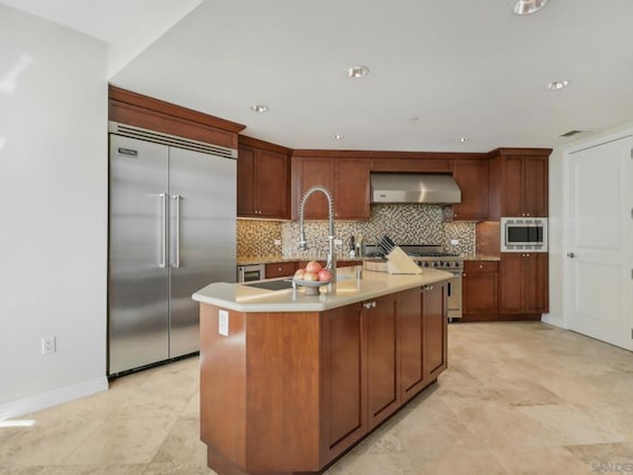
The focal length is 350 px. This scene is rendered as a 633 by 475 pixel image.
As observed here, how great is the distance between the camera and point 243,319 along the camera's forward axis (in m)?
1.62

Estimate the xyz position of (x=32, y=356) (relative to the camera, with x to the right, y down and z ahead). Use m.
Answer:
(-1.94, 0.81, 2.41)

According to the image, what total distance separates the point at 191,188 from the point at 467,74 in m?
2.55

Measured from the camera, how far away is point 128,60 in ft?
8.10

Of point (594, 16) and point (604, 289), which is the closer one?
point (594, 16)

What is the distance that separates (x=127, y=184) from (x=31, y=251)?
0.84 meters

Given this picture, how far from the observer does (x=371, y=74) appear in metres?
2.60

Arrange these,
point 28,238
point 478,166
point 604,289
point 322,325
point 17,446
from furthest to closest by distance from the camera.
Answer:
point 478,166, point 604,289, point 28,238, point 17,446, point 322,325

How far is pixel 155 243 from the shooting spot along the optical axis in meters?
3.11

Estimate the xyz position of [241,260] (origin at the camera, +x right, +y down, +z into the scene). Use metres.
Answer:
(-0.92, 0.28, 4.29)

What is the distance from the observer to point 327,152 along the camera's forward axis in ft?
16.1

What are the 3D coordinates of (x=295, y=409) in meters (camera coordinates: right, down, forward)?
(-0.10, 0.80, 1.64)

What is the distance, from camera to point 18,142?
7.67ft

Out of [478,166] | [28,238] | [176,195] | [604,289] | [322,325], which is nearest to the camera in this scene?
[322,325]

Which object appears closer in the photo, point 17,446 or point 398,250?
point 17,446

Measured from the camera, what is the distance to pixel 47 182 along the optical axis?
8.06 ft

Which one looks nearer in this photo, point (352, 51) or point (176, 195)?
point (352, 51)

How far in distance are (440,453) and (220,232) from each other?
2650mm

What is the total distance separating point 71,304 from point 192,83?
1891 millimetres

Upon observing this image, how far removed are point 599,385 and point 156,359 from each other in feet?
12.2

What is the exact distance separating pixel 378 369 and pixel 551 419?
1266mm

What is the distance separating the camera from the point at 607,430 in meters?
2.16

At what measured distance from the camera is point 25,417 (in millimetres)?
2319
